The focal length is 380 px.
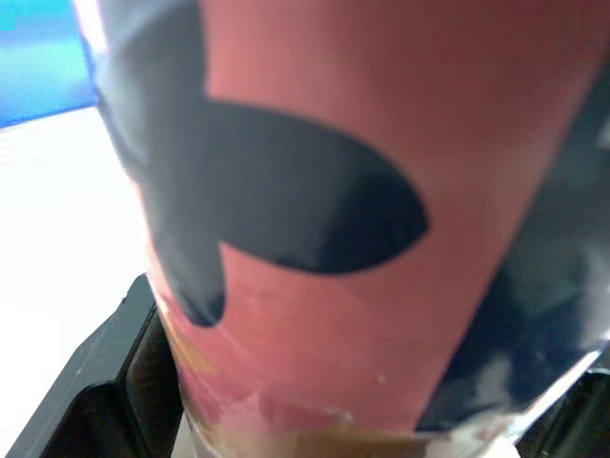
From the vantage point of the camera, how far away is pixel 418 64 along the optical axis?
0.035 metres

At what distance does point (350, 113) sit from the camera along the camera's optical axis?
3.7cm

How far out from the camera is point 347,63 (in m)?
0.036

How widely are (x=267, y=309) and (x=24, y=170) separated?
183 millimetres

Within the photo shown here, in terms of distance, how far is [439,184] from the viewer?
39 mm

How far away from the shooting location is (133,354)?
62 millimetres

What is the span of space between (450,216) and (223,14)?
0.031 meters

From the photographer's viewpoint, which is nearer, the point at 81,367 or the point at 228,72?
the point at 228,72

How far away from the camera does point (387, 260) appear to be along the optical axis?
0.143ft

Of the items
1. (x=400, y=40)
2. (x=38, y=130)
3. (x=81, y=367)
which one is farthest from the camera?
(x=38, y=130)

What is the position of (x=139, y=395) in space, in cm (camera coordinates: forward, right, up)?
(6.3, -2.8, -2.8)

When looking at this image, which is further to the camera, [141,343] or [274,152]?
[141,343]

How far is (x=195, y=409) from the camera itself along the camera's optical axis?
69mm

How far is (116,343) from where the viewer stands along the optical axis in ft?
0.208

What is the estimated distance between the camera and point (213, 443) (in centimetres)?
7.2

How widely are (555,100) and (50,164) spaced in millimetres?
209

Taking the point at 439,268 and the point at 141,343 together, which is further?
the point at 141,343

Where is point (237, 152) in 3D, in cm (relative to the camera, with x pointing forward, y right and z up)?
(4.2, -0.7, 0.9)

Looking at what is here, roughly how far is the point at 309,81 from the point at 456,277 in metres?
0.027

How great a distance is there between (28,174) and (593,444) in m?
0.219

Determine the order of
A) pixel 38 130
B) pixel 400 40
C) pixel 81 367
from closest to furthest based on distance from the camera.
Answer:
pixel 400 40 < pixel 81 367 < pixel 38 130

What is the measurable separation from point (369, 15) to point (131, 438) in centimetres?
7.3

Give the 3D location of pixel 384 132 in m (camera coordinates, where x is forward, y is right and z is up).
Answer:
(0.038, 0.008, 0.010)
